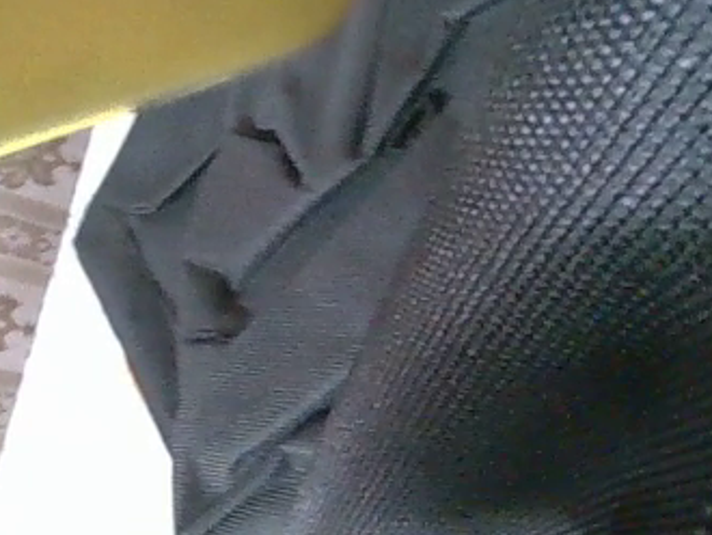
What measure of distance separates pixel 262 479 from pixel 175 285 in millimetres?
96

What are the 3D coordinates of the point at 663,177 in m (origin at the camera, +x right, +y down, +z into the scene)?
(0.025, -0.007, 0.069)

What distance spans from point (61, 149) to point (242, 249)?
0.487m

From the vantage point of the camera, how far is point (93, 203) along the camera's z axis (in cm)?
34.7

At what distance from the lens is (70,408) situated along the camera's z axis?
55.8cm

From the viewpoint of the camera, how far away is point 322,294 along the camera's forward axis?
22.8 centimetres

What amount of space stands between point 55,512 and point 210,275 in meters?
0.342

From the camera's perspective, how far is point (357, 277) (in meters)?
0.221

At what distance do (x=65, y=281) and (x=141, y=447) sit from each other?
0.175 meters

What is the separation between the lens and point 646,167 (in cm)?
7.1

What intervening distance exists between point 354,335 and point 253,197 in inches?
2.96

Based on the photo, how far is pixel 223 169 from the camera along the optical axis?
291 millimetres

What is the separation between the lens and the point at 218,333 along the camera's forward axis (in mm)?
259

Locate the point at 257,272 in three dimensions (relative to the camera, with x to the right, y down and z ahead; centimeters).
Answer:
(-3.1, 0.2, 26.4)

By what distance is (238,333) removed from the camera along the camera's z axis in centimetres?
25.2

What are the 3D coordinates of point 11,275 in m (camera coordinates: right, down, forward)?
(-0.281, 0.006, 0.680)

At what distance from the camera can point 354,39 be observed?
0.262 metres
